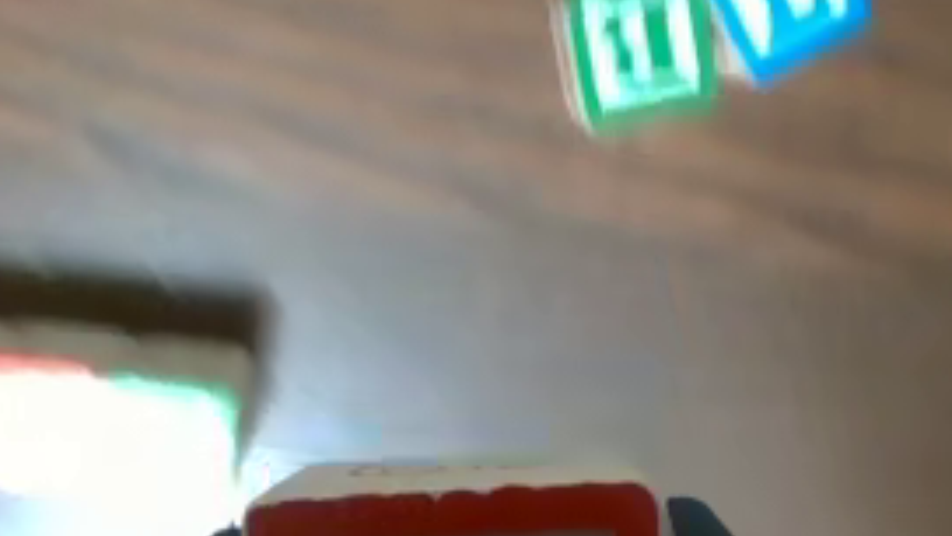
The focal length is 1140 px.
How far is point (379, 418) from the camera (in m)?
0.294
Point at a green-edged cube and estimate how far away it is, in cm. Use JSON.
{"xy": [635, 36], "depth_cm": 24.9}
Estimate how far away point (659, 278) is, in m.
0.289
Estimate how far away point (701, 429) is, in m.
0.296
